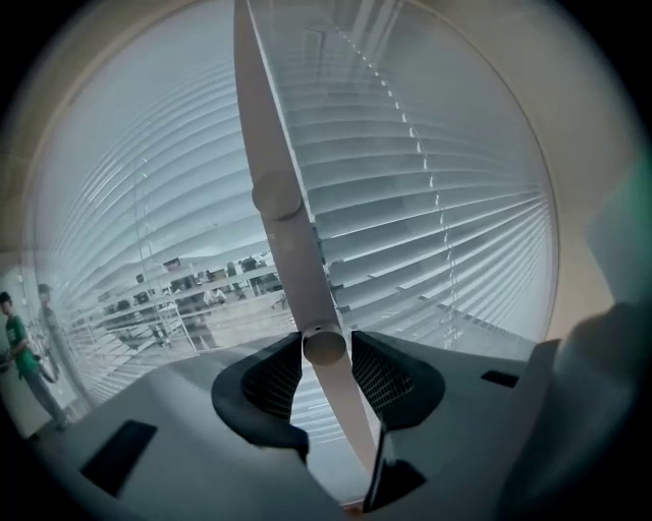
depth from camera for the surface at (362, 248)
A. 0.444 meters
B. 0.797 meters
C. 0.247 meters
D. 0.138 meters
D. 0.138 meters
What's the distance from my viewpoint to the surface at (350, 143)?
A. 0.133 meters
B. 0.076 meters
C. 0.413 meters
D. 0.235 meters
A. 0.133 meters
How much is the distance from the surface at (362, 248) to the surface at (350, 143)?
A. 0.108 meters
B. 0.391 meters
C. 0.206 meters
A. 0.108 meters
